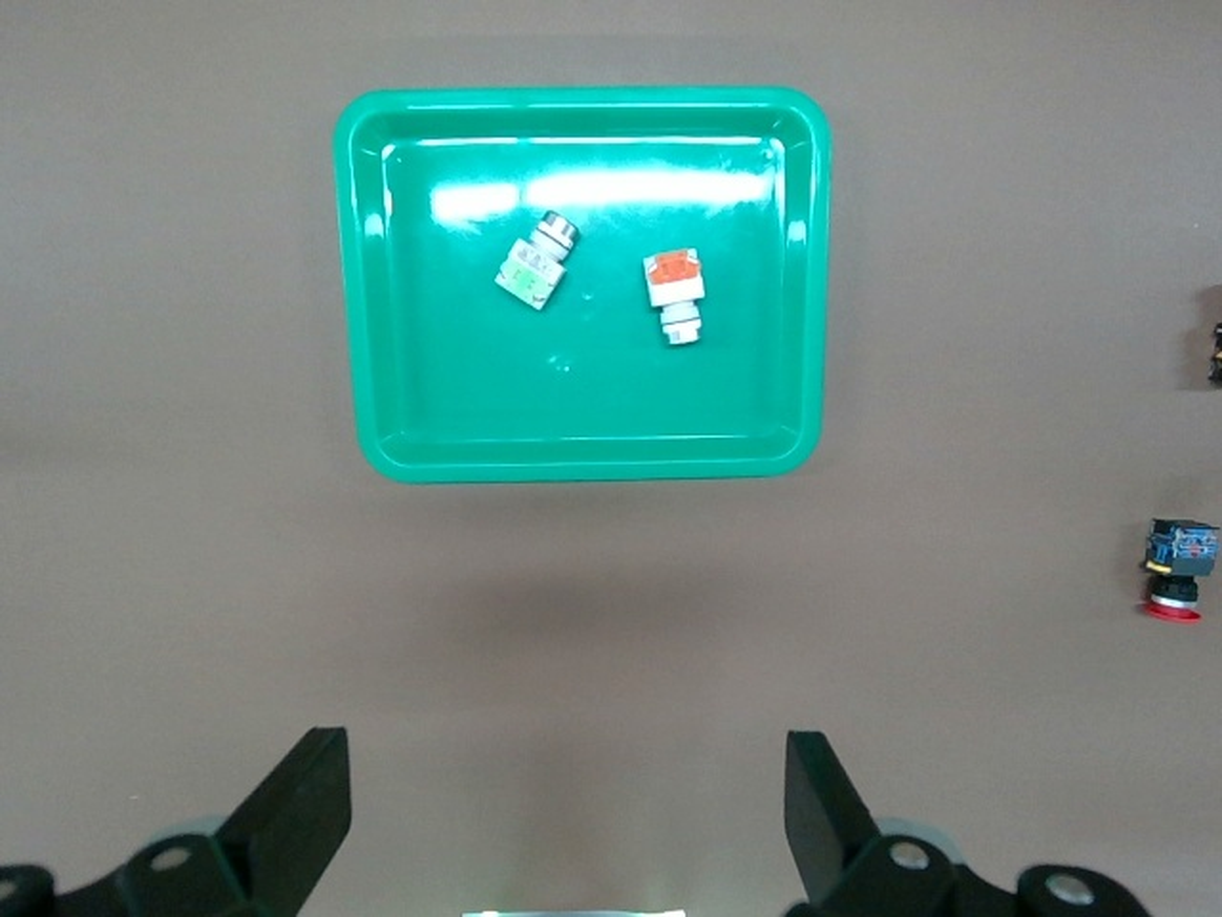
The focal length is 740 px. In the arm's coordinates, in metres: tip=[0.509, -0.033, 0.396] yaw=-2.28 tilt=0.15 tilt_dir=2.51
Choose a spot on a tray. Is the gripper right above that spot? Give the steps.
Tray: pixel (583, 459)
Going straight down, the gripper lands at: (596, 425)
Gap right in the image: about -0.009 m
Gap up in the image: about -0.021 m
Image right, in the arm's axes = (cos(yaw), sin(yaw)) = (cos(-2.28), sin(-2.28)) = (-0.651, -0.759)
Image up, in the arm's axes = (-sin(yaw), cos(yaw)) = (0.759, -0.651)
Move = gap right * image right + gap up * image up = -0.009 * (-0.651, -0.759) + (-0.021) * (0.759, -0.651) = (-0.010, 0.021) m
Goal = tip + move = (0.509, -0.033) + (-0.010, 0.021) = (0.499, -0.012) m
Distance to move = sqrt((-0.010)^2 + 0.021^2) = 0.023 m
Lined up (within 0.02 m)? 0.023 >= 0.02, so no
